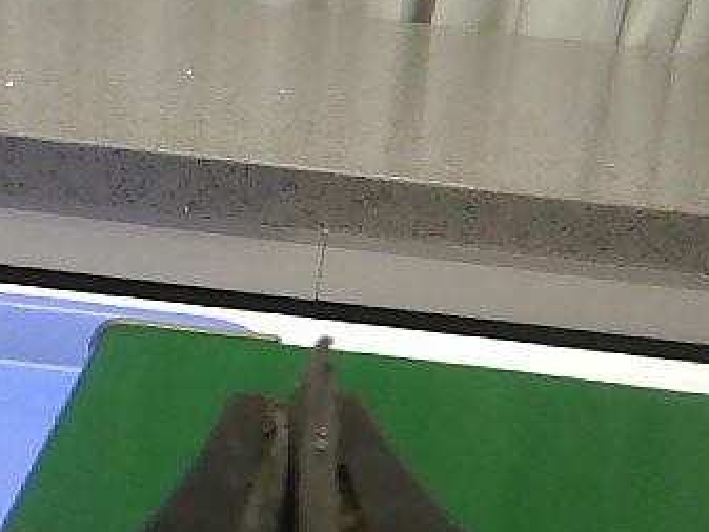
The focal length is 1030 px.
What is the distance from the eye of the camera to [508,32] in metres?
1.15

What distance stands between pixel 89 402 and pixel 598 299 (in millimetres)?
360

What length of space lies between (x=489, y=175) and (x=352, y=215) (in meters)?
0.09

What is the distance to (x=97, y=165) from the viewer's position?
0.59 meters

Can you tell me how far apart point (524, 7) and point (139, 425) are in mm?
933

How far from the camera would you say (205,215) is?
0.61 meters

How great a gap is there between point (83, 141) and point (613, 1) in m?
0.77

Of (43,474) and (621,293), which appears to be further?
(621,293)

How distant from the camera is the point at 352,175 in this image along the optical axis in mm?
599

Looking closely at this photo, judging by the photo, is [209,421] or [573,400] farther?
[573,400]

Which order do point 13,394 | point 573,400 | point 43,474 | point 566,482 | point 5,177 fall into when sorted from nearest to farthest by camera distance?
point 43,474 < point 566,482 < point 573,400 < point 13,394 < point 5,177

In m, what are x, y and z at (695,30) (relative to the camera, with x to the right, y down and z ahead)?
(0.384, -0.267, 1.186)

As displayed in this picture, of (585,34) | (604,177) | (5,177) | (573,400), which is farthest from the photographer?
(585,34)

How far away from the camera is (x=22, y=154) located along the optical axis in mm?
589

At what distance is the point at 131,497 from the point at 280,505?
0.25 metres

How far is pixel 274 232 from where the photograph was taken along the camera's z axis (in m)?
0.62

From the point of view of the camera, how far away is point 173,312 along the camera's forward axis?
1.993ft

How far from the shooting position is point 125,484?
338mm

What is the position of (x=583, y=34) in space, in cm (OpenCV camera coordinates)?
(26.1, -26.4, 118.6)

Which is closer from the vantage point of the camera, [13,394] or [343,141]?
[13,394]

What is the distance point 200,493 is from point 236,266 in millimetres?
541

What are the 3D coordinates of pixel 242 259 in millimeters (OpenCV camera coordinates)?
(-68, -4, 627)

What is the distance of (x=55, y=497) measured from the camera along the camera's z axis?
0.33 m
